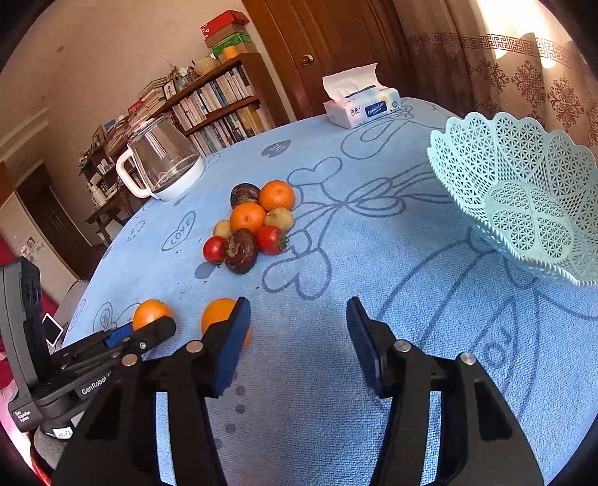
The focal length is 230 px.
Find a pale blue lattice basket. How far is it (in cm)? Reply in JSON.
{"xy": [476, 154], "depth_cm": 16.5}
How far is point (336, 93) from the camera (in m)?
0.356
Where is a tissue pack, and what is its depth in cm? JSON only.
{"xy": [360, 100], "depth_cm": 33.5}
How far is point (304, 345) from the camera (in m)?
0.141
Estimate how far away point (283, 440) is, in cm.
9.6
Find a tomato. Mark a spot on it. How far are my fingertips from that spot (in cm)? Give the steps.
Where the fingertips would meet: at (298, 308), depth ≈ 12.9 cm
Tomato: at (271, 238), depth ≈ 20.0 cm
Forward = object depth - fingertip depth = 20.0 - 12.9 = 7.1 cm
Right of the fingertips ≈ -2.3 cm
Down from the fingertips ≈ -4.2 cm
Straight-line distance = sqrt(forward^2 + right^2 + down^2) = sqrt(7.1^2 + (-2.3)^2 + (-4.2)^2) = 8.6 cm
